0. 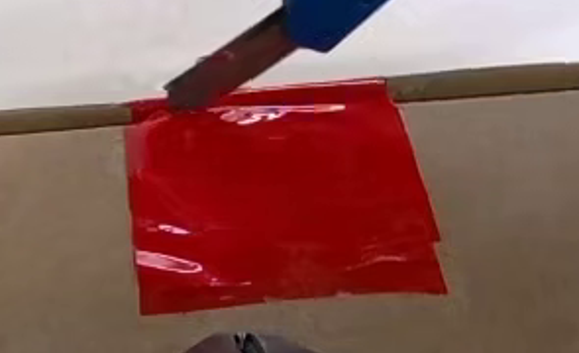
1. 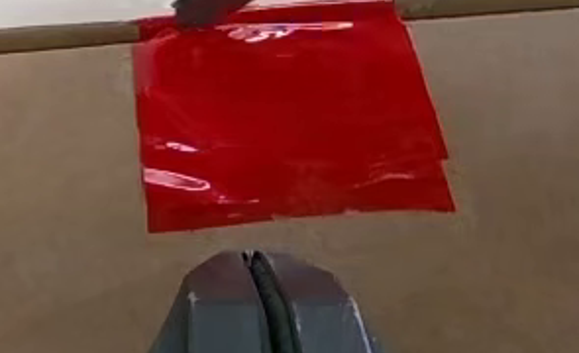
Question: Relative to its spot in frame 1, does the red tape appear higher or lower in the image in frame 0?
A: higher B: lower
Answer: B

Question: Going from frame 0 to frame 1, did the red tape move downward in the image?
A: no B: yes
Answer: A

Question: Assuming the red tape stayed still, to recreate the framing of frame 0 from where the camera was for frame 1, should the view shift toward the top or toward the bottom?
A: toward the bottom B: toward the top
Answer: B

